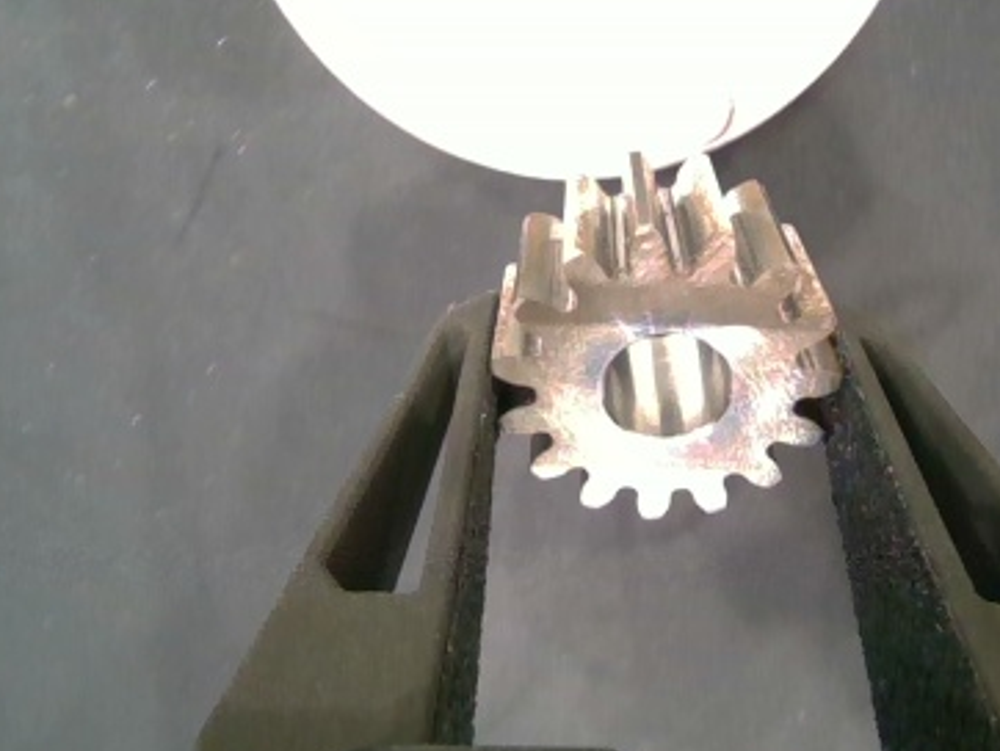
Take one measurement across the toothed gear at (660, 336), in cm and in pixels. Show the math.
Physical span ~ 3.9 cm
Endpoints: (495, 336), (830, 336)
Span in the image = 830 - 495 = 335 px
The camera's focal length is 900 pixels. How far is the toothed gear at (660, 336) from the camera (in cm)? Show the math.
Distance = focal length * physical span / span in the image = 900 * 3.9 / 335 = 10.5 cm
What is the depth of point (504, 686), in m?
0.268
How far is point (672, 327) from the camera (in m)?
0.103
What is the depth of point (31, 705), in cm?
25.4
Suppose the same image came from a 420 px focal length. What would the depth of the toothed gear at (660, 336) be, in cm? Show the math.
Distance = focal length * physical span / span in the image = 420 * 3.9 / 335 = 4.9 cm
